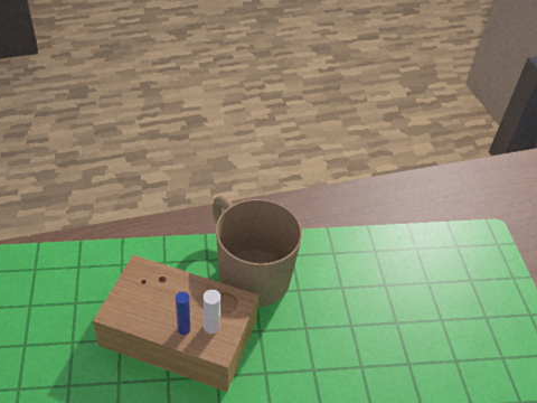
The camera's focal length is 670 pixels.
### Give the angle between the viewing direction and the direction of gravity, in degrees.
43°

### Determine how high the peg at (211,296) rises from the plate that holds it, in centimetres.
5cm

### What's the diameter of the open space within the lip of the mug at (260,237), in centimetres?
8cm

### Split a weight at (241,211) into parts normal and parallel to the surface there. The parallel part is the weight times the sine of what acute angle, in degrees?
87°

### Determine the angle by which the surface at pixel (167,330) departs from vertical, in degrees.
90°

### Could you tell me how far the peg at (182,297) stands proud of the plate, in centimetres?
5cm

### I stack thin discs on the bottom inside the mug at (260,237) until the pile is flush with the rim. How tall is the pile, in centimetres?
7cm

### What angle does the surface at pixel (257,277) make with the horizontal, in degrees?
87°

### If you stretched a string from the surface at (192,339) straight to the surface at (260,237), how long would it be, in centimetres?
15cm

